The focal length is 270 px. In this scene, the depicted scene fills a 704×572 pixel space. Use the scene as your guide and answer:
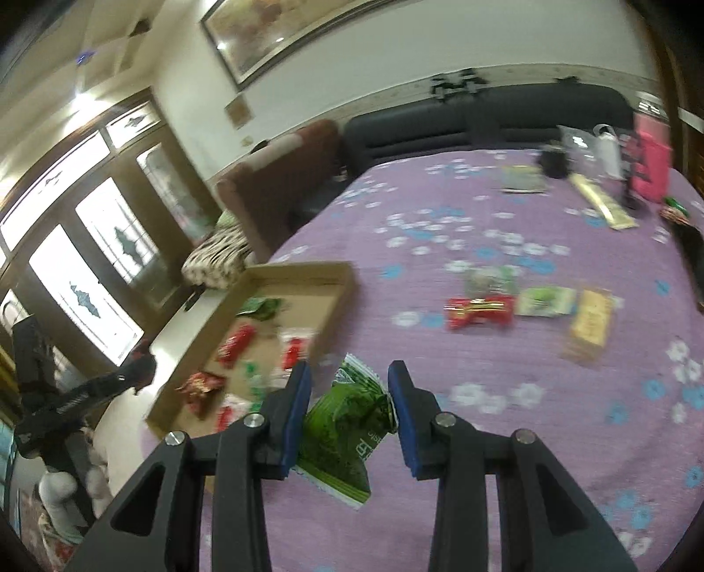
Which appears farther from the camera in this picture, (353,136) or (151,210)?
(151,210)

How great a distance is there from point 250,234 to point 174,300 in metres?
1.926

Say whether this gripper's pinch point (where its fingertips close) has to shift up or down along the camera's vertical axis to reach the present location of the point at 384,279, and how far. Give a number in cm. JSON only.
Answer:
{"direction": "up", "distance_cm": 6.0}

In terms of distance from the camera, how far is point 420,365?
0.761ft

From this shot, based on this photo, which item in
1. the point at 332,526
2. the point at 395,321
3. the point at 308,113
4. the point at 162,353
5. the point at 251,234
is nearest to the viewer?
the point at 332,526

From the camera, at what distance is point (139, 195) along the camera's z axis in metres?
2.142

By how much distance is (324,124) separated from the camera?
157.9 centimetres

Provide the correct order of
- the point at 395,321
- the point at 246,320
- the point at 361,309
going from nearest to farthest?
the point at 395,321 < the point at 361,309 < the point at 246,320

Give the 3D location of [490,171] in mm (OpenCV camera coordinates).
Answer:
(279, -251, 443)

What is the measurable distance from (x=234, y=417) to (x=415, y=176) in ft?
1.871

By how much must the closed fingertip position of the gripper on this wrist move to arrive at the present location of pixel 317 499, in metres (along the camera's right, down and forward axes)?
(-0.027, 0.124, 0.042)

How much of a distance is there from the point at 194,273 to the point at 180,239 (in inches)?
31.20

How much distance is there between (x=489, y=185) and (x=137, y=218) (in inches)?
125.47

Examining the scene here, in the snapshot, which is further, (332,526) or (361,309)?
(361,309)

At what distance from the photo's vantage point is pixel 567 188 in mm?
317

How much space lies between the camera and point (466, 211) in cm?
37.5

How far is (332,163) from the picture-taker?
164.0 centimetres

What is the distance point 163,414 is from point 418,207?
1.692 feet

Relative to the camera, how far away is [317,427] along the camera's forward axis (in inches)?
3.40

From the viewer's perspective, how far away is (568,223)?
0.266 m

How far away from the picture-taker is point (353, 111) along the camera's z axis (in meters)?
1.532

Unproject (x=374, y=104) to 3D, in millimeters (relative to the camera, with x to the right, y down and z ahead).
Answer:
(156, -1263, 1432)

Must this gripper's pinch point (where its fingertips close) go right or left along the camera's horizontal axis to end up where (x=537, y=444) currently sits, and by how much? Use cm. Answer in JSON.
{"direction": "right", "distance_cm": 5.2}

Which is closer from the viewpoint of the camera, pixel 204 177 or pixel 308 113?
pixel 308 113

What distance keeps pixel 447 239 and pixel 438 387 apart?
0.213m

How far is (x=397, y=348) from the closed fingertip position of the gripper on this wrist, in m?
0.136

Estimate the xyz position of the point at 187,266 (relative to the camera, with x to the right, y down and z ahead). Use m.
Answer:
(-1.561, -0.304, 2.251)
